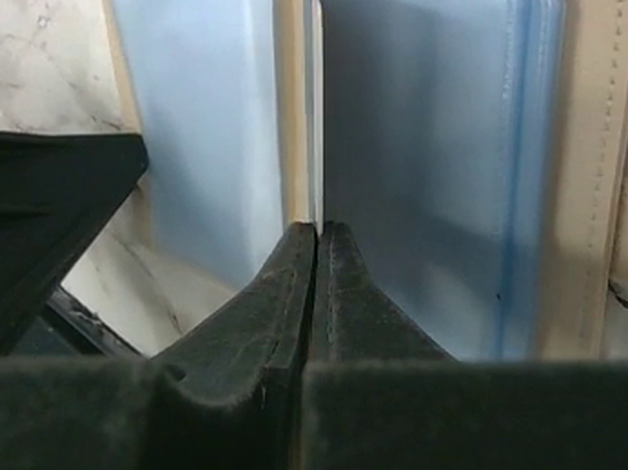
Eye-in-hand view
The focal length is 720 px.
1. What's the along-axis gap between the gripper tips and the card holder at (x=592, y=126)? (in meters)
0.007 meters.
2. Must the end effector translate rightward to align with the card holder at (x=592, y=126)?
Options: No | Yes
Yes
